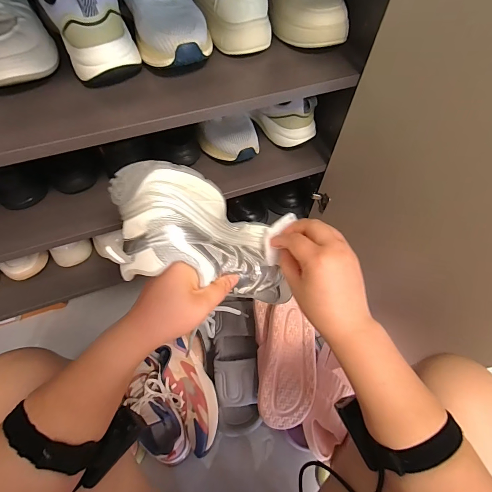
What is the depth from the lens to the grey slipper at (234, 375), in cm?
70.8
